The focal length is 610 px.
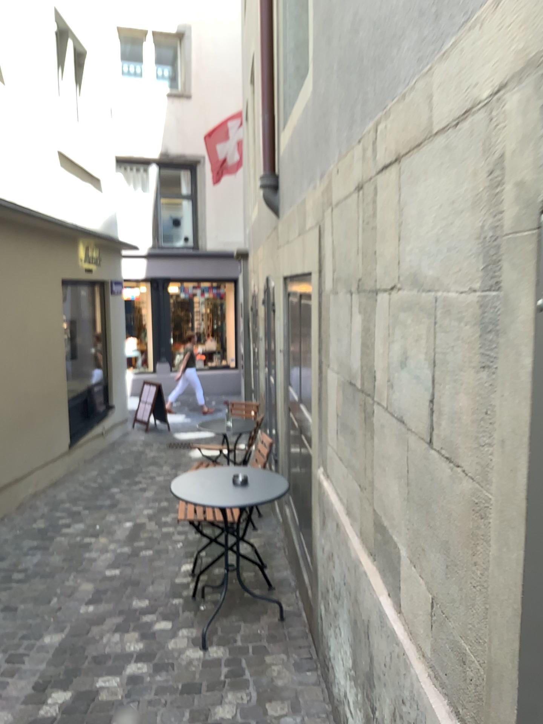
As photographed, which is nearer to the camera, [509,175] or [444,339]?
[509,175]

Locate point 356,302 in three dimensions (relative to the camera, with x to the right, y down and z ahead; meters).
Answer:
(0.25, -0.17, 1.84)

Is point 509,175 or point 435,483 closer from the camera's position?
point 509,175

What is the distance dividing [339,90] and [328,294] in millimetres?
717

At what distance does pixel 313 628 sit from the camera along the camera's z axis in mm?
2680

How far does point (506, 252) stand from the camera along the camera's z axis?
86cm

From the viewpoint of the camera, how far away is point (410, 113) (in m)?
1.28

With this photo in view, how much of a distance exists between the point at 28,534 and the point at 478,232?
15.1ft

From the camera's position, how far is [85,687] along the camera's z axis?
8.48ft

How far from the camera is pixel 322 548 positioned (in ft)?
8.22

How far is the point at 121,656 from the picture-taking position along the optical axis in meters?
2.83

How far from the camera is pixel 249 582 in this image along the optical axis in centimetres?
357

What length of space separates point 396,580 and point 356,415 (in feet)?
1.84

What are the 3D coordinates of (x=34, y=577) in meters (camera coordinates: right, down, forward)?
(-1.51, 1.37, 3.83)

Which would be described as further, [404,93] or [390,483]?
[390,483]

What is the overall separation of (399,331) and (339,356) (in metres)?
0.73

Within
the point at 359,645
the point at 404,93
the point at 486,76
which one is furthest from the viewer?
the point at 359,645

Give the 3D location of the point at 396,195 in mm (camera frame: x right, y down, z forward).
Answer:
(284, -380, 1397)

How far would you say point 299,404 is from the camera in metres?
3.72

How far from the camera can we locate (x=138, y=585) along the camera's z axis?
3.65 meters

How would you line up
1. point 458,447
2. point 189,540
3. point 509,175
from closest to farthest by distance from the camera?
point 509,175, point 458,447, point 189,540

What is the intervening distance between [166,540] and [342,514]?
8.86ft

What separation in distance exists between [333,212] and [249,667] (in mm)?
1970
